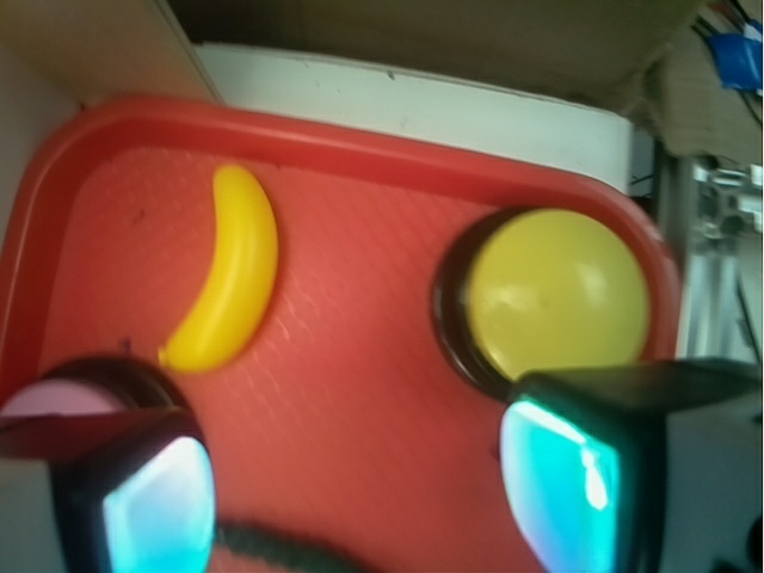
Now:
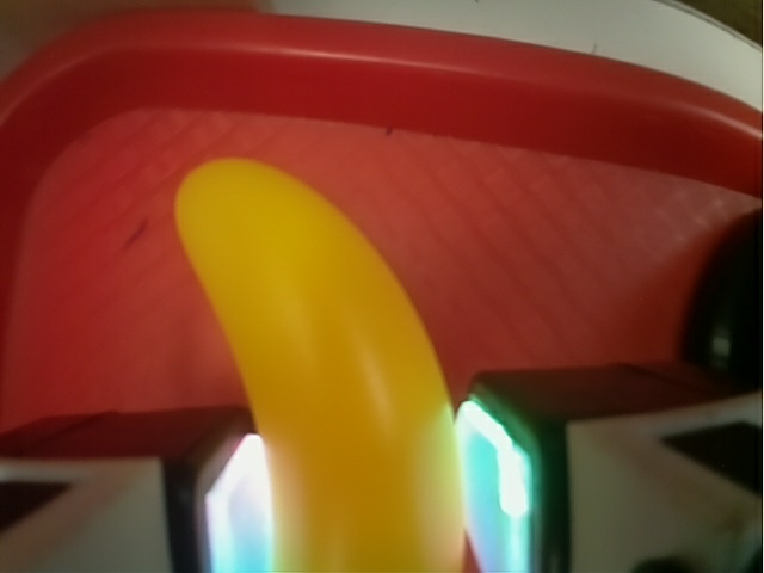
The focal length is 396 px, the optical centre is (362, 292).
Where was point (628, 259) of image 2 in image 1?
[412, 242]
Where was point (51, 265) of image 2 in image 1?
[87, 233]
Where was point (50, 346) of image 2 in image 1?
[84, 279]
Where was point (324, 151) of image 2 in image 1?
[245, 176]
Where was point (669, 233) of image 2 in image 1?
[438, 228]
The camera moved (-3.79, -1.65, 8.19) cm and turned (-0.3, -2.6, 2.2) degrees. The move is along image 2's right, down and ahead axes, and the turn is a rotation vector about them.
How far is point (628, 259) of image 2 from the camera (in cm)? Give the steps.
In image 1: (412, 242)
Lens distortion: too large to triangulate
Depth by eye: about 9.7 cm
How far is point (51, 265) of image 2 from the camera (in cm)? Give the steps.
In image 1: (87, 233)
Lens distortion: too large to triangulate
Depth by eye: about 9.9 cm
